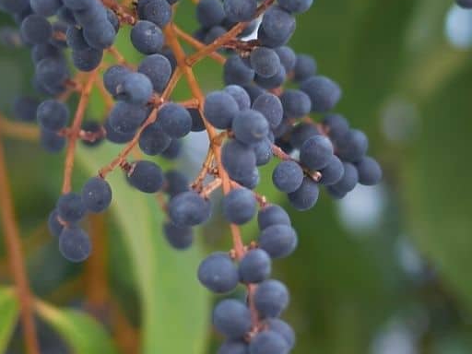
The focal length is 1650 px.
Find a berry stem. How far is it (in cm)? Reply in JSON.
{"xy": [76, 130], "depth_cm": 28.9}
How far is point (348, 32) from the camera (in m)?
0.475
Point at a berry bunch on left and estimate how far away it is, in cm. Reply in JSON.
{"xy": [147, 0], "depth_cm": 28.2}
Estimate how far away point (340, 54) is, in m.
0.471
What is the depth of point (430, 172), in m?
0.487
